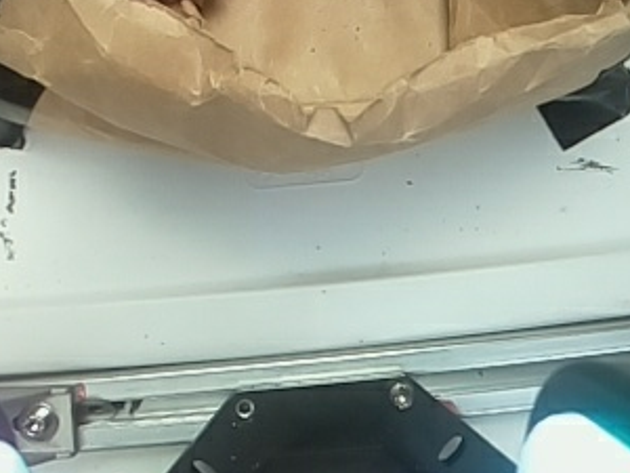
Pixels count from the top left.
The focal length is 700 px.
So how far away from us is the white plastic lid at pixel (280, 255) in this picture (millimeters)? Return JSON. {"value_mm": 283}
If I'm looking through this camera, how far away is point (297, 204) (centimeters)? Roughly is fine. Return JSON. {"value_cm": 28}
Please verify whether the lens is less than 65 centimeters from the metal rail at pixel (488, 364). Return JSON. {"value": true}
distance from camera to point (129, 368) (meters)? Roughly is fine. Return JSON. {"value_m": 0.28}
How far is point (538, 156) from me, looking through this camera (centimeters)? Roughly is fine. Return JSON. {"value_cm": 29}
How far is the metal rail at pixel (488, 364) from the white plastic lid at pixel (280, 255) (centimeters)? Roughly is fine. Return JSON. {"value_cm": 9}
